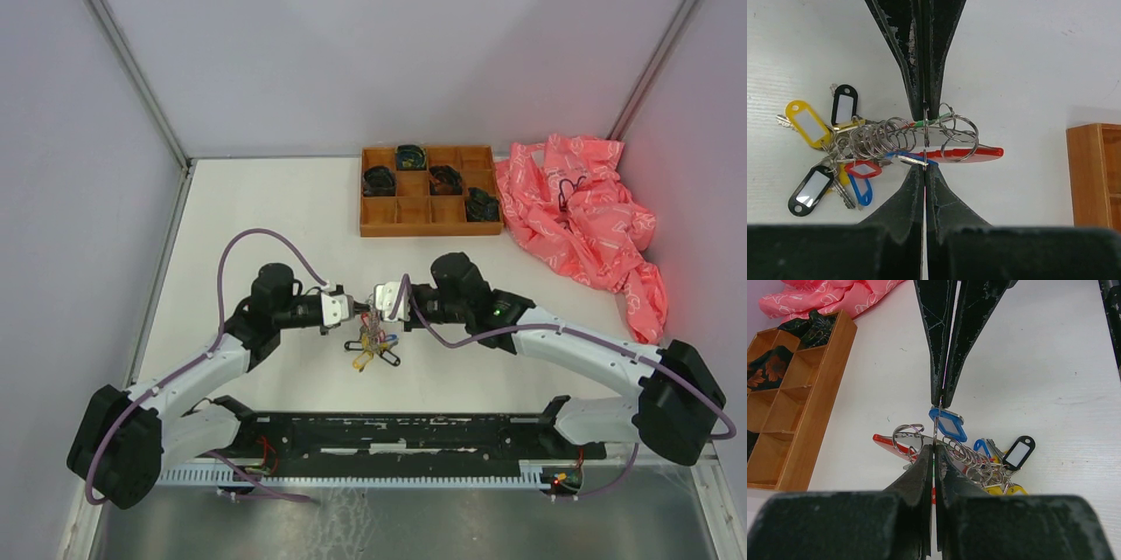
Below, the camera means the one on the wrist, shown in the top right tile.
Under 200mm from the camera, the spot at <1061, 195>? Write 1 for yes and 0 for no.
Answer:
0
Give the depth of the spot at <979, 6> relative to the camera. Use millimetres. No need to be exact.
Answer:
374mm.
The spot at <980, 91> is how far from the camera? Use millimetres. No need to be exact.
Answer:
356mm.
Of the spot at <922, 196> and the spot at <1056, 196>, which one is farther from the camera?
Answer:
The spot at <1056, 196>.
